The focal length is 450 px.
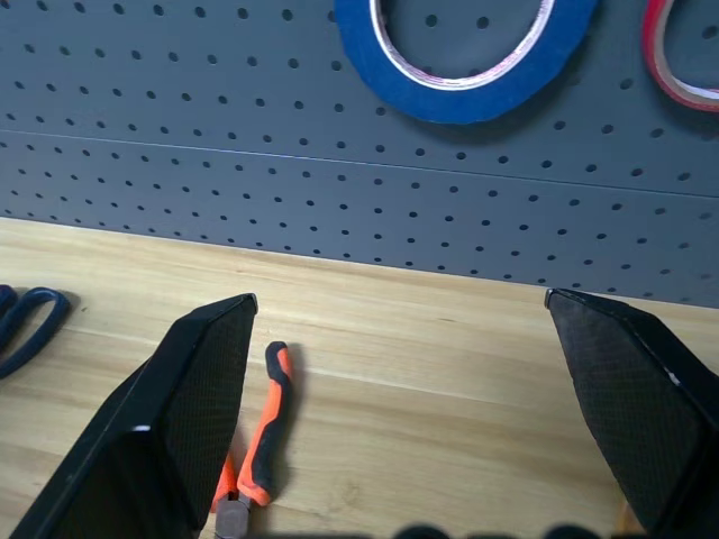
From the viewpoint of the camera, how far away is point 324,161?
293 millimetres

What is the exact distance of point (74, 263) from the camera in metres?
0.36

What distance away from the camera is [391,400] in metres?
0.27

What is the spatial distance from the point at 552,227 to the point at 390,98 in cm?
14.2

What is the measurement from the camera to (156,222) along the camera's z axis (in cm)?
36.9

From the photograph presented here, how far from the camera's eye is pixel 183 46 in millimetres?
250

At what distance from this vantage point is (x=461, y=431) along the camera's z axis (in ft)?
0.81

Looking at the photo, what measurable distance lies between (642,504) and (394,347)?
22.7 cm

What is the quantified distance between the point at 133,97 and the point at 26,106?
9.1cm

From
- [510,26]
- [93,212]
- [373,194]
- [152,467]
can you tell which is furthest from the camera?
[93,212]

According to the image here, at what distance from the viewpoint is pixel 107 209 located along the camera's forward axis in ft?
1.21

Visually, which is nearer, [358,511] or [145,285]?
[358,511]

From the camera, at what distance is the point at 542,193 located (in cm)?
27.7

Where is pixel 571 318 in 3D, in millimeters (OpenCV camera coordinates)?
(47, 10, 95)

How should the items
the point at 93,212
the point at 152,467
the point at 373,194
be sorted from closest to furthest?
the point at 152,467 < the point at 373,194 < the point at 93,212

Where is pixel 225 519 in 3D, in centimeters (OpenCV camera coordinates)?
(-6.2, 11.8, 20.7)

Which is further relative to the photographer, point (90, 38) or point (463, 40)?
point (90, 38)

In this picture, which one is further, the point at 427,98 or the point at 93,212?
the point at 93,212

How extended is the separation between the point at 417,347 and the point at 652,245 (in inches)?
6.69

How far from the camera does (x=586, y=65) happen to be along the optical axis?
0.21 meters

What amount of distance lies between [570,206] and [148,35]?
0.897 ft

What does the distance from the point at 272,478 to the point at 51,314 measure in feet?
0.69

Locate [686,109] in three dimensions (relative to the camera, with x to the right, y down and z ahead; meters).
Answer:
(0.167, -0.082, 0.220)
